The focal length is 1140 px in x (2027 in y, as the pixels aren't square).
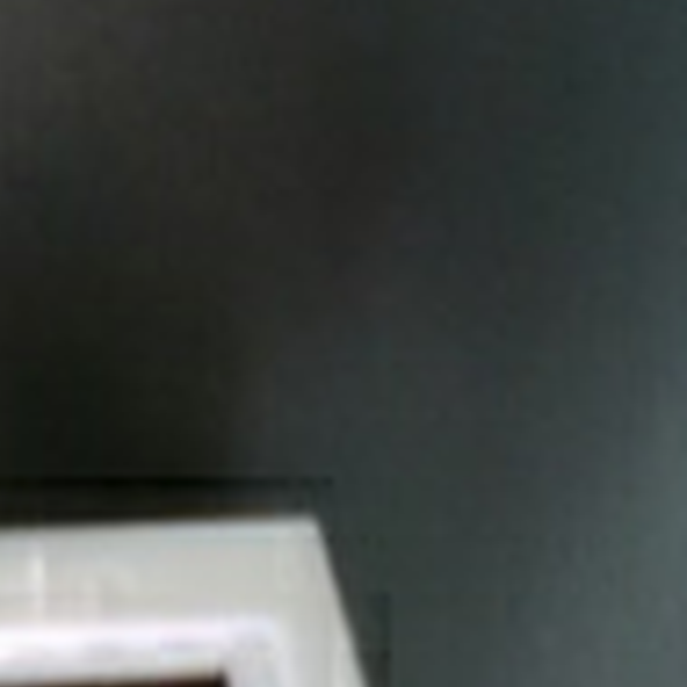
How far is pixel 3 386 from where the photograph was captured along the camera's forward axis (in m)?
0.103

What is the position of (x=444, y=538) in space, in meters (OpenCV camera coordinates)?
(0.010, 0.011, 0.114)

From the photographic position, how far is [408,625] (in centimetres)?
11.4

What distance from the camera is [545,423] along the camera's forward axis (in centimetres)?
11.5

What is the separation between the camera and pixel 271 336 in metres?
0.108

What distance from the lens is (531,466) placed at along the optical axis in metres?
0.115

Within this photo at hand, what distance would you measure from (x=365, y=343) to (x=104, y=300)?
2.5 cm

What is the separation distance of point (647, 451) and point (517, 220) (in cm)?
1.9

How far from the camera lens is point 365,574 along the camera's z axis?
0.370 ft

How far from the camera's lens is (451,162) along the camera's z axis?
0.109 metres

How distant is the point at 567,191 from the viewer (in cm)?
11.2

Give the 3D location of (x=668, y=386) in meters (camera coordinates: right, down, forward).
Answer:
(0.031, 0.003, 0.117)

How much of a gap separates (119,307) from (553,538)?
45 mm

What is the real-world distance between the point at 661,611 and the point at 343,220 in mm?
40

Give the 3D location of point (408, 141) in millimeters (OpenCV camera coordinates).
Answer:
(6, -10, 108)

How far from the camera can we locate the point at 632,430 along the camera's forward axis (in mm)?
116
